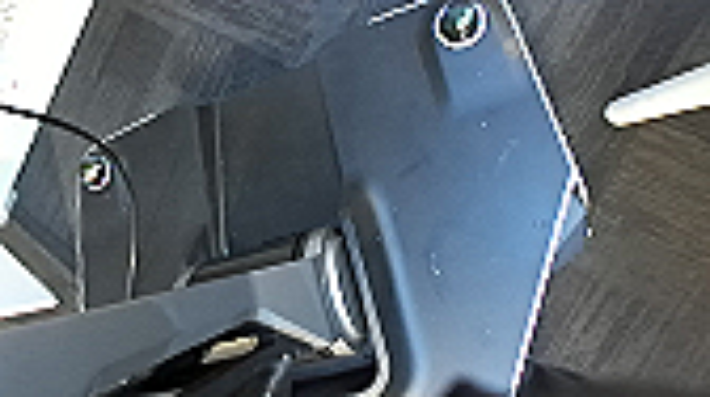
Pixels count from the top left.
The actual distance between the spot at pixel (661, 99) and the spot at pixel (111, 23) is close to 109.7 centimetres.
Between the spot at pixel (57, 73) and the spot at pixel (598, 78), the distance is 119.3 centimetres.
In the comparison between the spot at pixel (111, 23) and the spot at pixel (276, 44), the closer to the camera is the spot at pixel (276, 44).
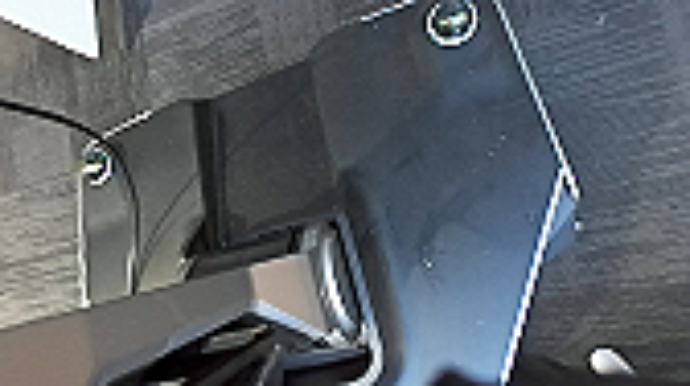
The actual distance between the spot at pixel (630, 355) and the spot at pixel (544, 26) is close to 54.2 centimetres.
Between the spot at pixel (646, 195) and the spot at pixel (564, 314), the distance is 22.5 centimetres.
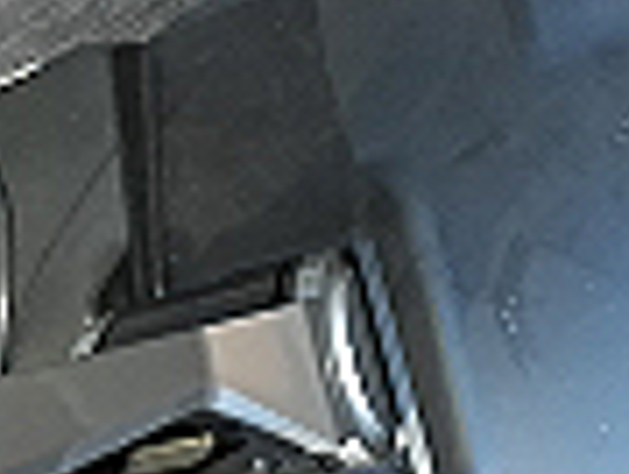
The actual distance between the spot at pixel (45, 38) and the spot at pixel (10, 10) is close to 7.7 centimetres.
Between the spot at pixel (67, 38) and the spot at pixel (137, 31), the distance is 11.4 centimetres.
